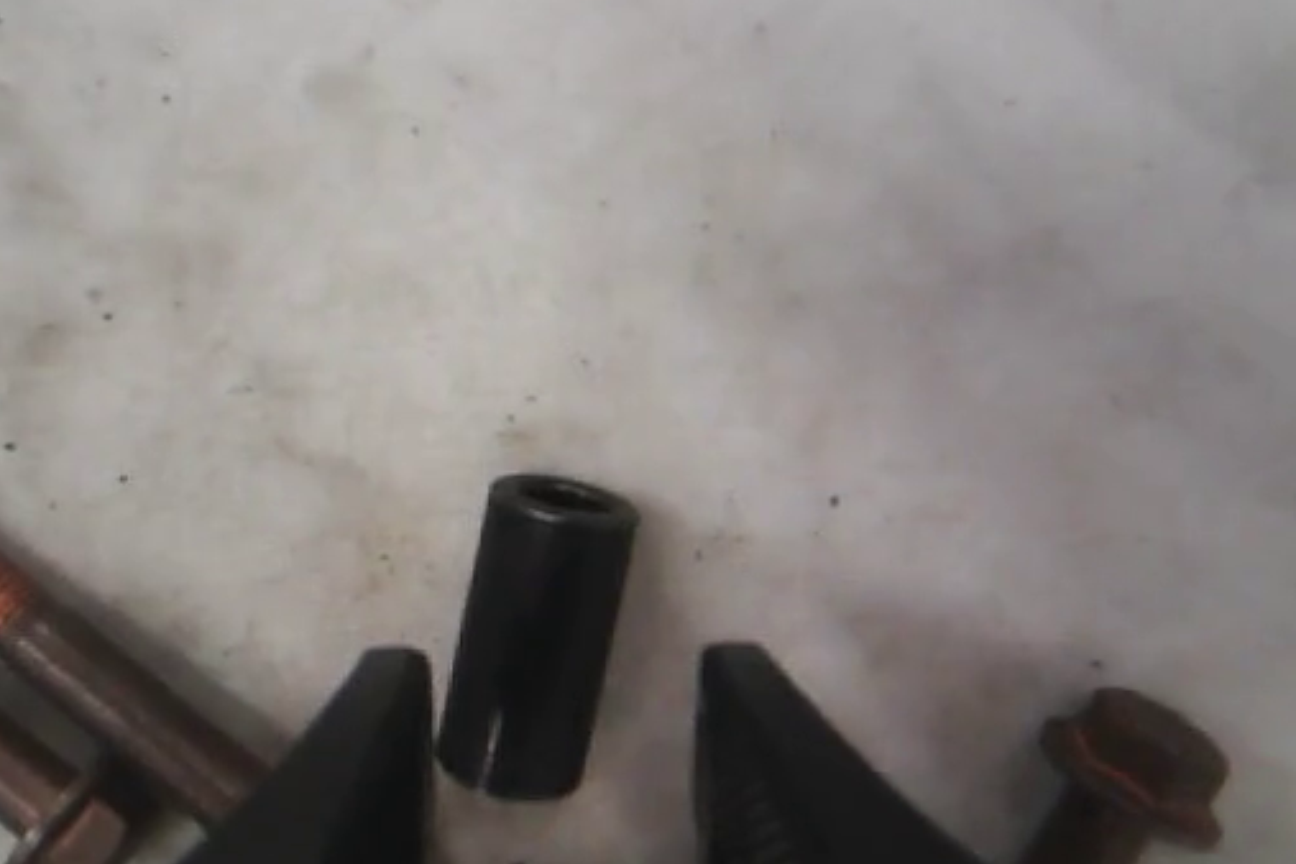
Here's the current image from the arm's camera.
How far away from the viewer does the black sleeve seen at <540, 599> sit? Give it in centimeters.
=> 14
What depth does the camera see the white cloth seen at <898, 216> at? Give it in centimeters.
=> 15
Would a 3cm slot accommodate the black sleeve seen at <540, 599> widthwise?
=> Yes
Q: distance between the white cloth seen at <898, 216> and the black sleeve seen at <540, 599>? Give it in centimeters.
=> 6
